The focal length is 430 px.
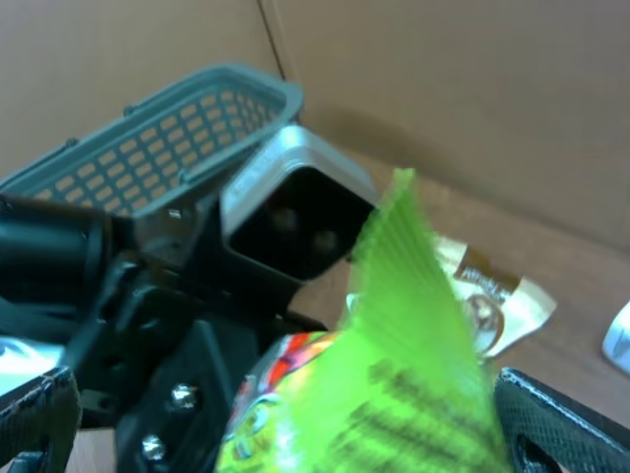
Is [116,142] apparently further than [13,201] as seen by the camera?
Yes

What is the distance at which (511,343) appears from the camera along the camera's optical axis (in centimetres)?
50.0

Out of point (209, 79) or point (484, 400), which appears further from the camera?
point (209, 79)

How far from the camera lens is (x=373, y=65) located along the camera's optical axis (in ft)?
2.353

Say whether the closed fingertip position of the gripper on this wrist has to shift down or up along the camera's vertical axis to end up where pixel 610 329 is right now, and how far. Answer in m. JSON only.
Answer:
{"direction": "down", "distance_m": 0.057}

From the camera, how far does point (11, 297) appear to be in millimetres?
183

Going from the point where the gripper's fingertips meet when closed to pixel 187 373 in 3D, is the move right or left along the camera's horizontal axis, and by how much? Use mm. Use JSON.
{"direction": "left", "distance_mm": 33}

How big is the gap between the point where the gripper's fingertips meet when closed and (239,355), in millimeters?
40

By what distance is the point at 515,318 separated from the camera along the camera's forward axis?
0.509 metres

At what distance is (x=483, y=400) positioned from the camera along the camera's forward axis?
0.089 meters

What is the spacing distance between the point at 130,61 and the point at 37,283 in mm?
766

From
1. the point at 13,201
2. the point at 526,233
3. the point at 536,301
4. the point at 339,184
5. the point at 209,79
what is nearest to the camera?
the point at 339,184

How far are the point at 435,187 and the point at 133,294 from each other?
2.183 ft

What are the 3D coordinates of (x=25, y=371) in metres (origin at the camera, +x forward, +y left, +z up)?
(0.203, 0.146, -0.068)

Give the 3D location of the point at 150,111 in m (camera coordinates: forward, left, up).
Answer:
(0.641, 0.256, 0.195)

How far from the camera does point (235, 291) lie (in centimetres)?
15.6

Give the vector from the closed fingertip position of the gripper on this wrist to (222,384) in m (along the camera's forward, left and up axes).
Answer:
(0.027, 0.019, -0.009)

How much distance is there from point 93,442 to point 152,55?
70.6cm

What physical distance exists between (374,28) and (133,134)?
0.411m

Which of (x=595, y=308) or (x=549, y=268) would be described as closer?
(x=595, y=308)

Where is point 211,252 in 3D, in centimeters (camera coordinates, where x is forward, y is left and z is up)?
(14.5, 3.6, -0.6)

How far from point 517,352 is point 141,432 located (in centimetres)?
46.3

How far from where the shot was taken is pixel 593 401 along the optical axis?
1.449ft

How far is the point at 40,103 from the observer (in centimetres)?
74.7

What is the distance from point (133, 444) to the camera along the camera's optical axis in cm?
13.7

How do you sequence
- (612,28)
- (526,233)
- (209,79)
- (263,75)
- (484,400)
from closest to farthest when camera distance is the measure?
1. (484,400)
2. (612,28)
3. (263,75)
4. (526,233)
5. (209,79)

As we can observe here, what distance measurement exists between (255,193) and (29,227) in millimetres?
123
